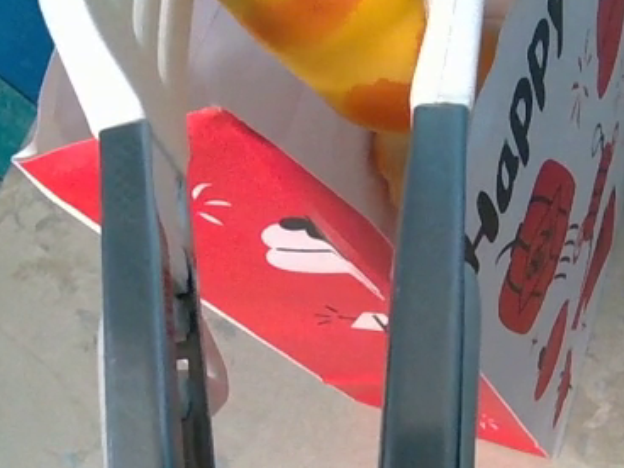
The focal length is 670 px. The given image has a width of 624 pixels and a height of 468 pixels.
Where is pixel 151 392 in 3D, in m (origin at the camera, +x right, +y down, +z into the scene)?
(-0.018, 0.018, 0.074)

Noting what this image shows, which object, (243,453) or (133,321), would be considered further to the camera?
(243,453)

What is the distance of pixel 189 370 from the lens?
83 mm

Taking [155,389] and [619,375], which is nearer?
[155,389]

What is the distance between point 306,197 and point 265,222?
0.02 m

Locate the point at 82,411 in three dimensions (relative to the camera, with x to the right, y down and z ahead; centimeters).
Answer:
(-15.9, 12.2, 44.2)

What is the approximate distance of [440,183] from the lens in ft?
0.25

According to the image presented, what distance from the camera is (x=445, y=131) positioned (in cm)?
7.9

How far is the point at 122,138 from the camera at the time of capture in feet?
0.28

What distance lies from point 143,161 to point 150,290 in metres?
0.02

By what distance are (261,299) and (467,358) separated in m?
0.15

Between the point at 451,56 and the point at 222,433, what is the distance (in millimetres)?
352

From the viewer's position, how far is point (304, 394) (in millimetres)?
387

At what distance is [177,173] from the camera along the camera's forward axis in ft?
0.30

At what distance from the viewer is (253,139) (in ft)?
0.45

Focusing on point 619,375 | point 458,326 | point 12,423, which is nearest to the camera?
point 458,326

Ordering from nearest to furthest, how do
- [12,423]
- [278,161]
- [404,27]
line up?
1. [404,27]
2. [278,161]
3. [12,423]

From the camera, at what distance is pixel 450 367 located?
71mm

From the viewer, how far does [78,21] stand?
9.1 cm

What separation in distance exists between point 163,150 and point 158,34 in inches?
0.93

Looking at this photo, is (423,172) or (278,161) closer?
(423,172)

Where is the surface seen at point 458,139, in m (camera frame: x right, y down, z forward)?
(0.017, -0.011, 0.079)
